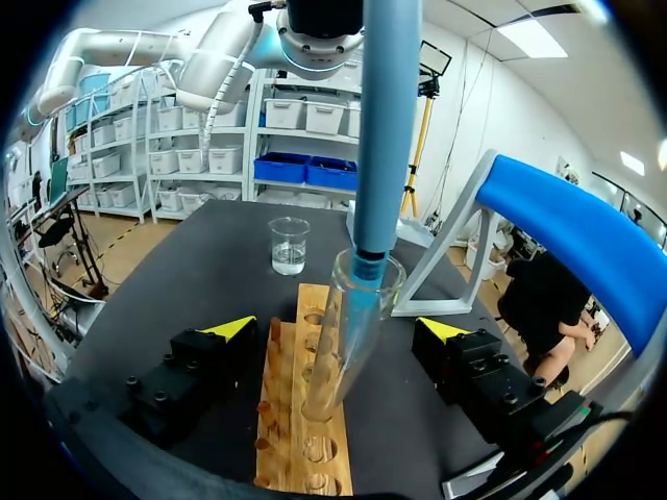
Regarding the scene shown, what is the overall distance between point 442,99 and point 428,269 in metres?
2.44

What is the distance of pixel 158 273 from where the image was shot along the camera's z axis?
296 millimetres

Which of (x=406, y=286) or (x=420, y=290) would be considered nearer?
(x=406, y=286)

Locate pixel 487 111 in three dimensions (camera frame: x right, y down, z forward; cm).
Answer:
(182.8, -161.3, 186.3)

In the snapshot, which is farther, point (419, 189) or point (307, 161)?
point (419, 189)

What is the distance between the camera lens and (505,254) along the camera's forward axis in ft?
7.68

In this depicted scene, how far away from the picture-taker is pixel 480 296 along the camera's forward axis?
5.439ft

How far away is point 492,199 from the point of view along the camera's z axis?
0.20m

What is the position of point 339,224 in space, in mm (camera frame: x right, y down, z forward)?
(3, -51, 580)

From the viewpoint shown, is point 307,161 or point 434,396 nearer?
point 434,396

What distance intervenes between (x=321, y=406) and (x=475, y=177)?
11.00 inches

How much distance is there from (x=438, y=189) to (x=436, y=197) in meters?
0.11

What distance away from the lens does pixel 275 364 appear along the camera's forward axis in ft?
0.59

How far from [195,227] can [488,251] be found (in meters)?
0.60

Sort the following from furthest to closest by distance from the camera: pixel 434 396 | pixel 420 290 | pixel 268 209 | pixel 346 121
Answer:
pixel 346 121 > pixel 268 209 > pixel 420 290 > pixel 434 396

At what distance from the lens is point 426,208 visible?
245.1cm

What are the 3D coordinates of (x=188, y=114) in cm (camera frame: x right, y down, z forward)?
(-132.2, -114.3, 134.7)

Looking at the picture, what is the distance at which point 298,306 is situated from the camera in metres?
0.20

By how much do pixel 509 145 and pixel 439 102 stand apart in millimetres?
1235

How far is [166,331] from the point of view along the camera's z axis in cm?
21.1

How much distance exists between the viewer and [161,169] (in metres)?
1.51

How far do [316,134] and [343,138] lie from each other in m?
0.21

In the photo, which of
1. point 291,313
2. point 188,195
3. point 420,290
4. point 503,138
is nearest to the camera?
point 291,313
